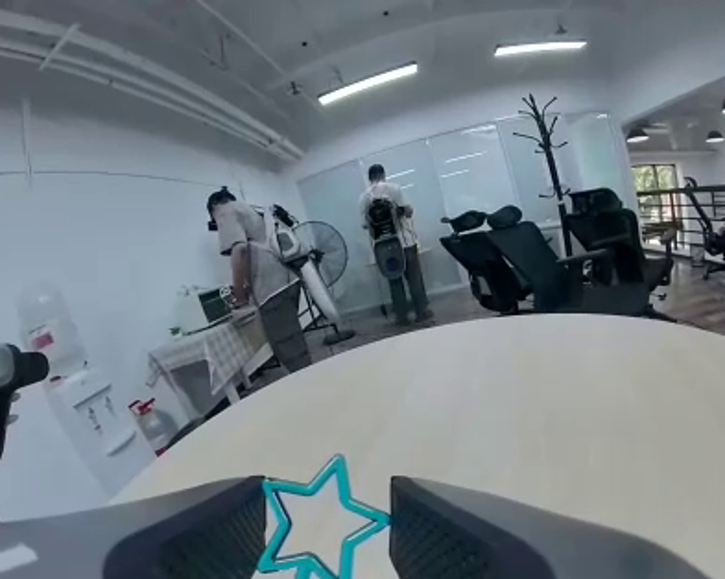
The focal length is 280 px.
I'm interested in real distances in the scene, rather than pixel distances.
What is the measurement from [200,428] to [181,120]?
3.45 m

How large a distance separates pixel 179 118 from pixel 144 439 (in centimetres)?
316.0

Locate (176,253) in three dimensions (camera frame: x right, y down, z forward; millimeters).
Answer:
(-1591, -367, 2139)

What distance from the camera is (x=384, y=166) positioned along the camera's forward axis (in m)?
4.29

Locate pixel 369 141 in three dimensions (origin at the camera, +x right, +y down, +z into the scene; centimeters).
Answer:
(14.2, -232.1, 425.3)

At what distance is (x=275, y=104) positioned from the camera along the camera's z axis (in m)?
3.51

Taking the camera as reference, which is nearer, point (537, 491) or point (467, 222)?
point (537, 491)

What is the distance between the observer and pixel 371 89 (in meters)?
4.05

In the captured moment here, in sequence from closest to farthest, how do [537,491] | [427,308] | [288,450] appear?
[537,491]
[288,450]
[427,308]

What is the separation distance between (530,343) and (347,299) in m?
4.39

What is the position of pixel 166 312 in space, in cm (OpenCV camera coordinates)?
(-153.2, 13.1, 189.2)

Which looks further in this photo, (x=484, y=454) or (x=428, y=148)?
(x=428, y=148)

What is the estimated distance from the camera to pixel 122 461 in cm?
97.6

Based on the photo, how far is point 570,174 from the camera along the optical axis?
379.6 centimetres

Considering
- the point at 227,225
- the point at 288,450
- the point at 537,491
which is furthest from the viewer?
the point at 227,225

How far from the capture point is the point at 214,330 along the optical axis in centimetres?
159.2

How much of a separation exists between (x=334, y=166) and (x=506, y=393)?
462.6 centimetres

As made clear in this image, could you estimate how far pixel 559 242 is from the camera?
2.89 meters

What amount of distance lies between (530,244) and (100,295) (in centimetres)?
276.5

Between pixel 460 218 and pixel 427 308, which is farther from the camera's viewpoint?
pixel 427 308

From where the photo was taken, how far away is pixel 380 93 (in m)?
4.05

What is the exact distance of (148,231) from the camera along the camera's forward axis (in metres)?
1.91

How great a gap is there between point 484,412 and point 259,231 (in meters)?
1.52
